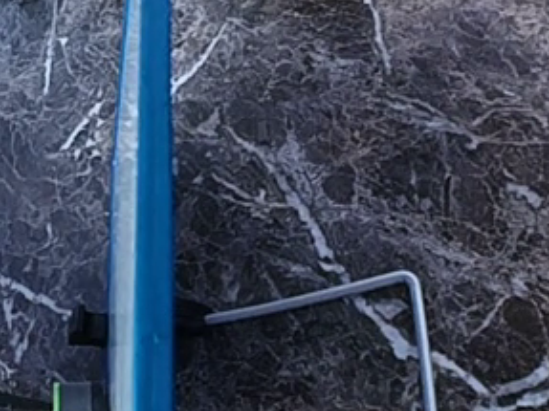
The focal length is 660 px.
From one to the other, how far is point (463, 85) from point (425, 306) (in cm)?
9.3

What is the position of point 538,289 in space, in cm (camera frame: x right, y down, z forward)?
(9.8, 3.2, 22.9)

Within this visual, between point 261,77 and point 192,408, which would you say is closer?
point 192,408

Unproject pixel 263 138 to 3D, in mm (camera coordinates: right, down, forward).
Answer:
(-5, -32, 314)

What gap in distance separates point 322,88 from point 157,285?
225 mm

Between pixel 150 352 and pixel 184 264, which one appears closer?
pixel 150 352

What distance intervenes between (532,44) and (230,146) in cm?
15.2

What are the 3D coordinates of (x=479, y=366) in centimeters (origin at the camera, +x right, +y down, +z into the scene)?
(7.7, 5.9, 23.1)

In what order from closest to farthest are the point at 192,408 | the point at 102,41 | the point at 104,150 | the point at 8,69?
the point at 192,408 → the point at 104,150 → the point at 102,41 → the point at 8,69

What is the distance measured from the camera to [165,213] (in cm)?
9.9

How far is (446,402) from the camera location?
0.232m

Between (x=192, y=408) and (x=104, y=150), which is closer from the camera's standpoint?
(x=192, y=408)

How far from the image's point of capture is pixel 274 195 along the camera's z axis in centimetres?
30.0

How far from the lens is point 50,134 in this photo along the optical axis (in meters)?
0.401

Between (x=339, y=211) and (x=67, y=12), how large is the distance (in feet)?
0.896

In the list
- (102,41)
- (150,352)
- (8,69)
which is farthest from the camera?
(8,69)

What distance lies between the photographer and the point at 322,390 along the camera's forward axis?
0.257m

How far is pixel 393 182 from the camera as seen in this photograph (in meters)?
0.272

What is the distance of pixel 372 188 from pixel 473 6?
94 millimetres

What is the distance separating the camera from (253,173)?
31.0 cm

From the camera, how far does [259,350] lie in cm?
27.8

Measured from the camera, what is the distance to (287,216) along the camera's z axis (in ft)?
0.960
